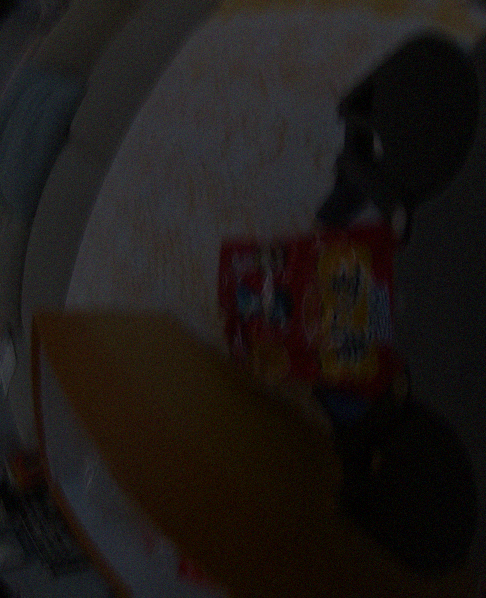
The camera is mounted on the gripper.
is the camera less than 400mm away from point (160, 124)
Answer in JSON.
{"estimate": true}
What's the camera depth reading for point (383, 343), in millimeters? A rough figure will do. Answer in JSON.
{"estimate_mm": 115}
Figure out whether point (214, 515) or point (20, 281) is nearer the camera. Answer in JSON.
{"estimate": "point (214, 515)"}
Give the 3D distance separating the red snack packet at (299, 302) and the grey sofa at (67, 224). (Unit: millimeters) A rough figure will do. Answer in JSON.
{"estimate_mm": 507}
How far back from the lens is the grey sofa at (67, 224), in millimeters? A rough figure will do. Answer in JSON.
{"estimate_mm": 439}
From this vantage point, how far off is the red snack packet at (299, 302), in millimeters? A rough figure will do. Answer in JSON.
{"estimate_mm": 137}
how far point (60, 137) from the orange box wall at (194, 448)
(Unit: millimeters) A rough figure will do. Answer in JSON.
{"estimate_mm": 818}
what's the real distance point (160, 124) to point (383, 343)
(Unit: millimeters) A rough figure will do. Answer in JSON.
{"estimate_mm": 313}
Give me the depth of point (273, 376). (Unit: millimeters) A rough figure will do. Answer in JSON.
{"estimate_mm": 142}
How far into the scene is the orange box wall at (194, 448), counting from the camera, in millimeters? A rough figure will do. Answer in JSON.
{"estimate_mm": 102}
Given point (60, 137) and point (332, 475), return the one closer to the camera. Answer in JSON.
{"estimate": "point (332, 475)"}
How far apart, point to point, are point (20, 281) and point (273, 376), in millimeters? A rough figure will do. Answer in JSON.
{"estimate_mm": 948}
